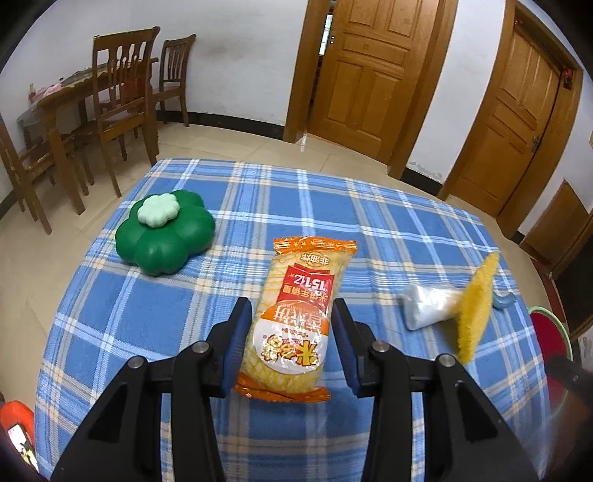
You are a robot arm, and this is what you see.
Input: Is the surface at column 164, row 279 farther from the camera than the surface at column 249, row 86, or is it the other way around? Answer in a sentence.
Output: I'd go with the surface at column 249, row 86.
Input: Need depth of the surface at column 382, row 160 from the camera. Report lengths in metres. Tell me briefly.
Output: Roughly 1.76 m.
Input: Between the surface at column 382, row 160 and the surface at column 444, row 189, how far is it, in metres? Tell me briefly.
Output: About 0.59 m.
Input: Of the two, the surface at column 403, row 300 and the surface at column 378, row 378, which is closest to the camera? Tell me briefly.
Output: Closer: the surface at column 378, row 378
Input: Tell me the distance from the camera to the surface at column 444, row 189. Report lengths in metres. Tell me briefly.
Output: 1.51 m, roughly.
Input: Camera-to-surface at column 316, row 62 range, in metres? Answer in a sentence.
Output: I'd estimate 1.36 m.
